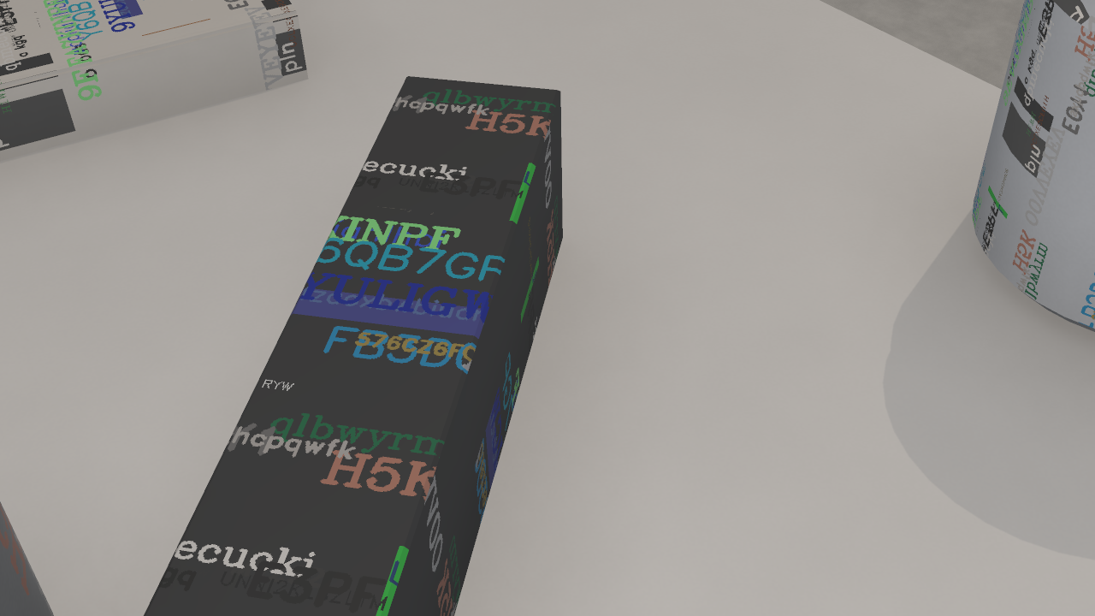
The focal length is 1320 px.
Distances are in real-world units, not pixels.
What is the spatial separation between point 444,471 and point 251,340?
0.10 meters

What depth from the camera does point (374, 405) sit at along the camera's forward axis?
0.24m

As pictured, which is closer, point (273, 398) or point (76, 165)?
point (273, 398)

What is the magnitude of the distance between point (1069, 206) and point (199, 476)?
202 mm

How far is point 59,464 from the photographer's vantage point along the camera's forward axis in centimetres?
29.3

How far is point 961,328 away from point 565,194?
109 millimetres

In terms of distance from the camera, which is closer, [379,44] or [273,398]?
[273,398]

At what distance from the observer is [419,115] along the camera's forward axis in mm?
307

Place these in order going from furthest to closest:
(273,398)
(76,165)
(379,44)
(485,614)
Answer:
(379,44) → (76,165) → (485,614) → (273,398)

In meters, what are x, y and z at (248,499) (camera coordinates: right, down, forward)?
(-0.051, 0.032, 0.225)

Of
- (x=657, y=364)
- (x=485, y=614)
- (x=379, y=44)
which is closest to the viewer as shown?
(x=485, y=614)

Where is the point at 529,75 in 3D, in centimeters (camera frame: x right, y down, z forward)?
(-0.6, -7.1, 40.4)

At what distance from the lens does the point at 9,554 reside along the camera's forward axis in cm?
21.7

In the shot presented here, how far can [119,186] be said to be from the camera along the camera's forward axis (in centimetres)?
36.7

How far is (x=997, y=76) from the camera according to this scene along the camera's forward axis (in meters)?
1.89

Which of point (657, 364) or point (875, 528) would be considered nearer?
point (875, 528)

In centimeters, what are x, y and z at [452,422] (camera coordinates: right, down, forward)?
(-1.7, 2.1, 23.9)

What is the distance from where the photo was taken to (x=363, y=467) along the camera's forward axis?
22.9cm

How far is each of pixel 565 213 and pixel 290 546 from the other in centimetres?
15.9

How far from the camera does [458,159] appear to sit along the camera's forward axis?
0.29 meters

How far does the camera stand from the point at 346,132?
15.11 inches

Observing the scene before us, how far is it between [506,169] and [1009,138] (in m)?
0.12

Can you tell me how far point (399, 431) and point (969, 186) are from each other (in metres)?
0.20
